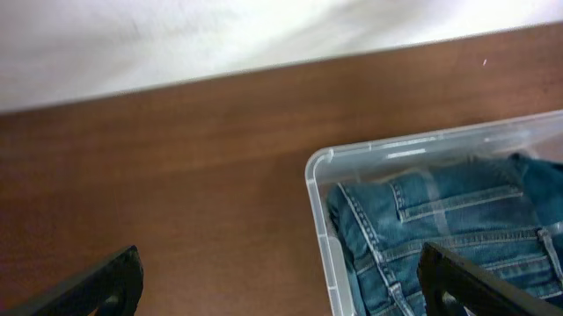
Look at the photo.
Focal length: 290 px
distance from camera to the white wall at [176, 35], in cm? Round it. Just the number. 38
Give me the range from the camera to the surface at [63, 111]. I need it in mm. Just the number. 474
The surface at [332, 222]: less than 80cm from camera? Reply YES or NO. YES.
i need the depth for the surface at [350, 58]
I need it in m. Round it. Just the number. 0.49
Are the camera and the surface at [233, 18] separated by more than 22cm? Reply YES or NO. YES.
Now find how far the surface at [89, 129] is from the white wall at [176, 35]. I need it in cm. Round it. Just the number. 23
